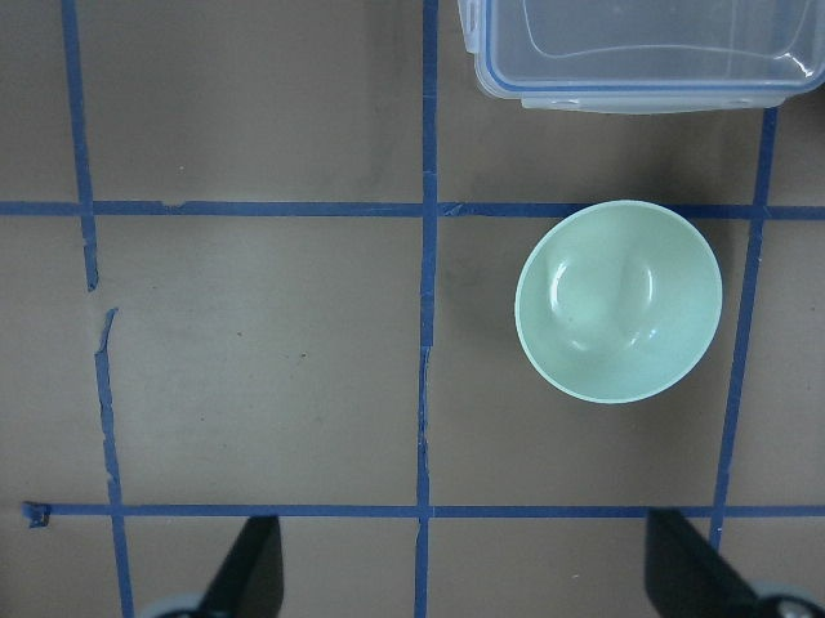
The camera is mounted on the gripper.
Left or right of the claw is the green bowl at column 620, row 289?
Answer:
Right
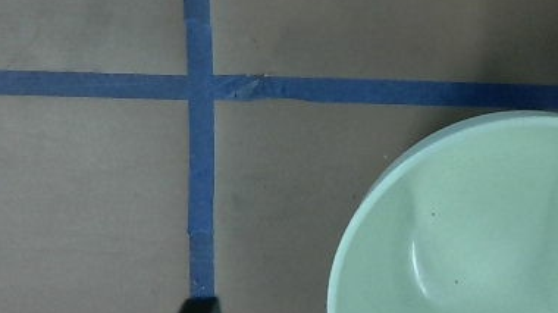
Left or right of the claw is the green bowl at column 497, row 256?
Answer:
Right
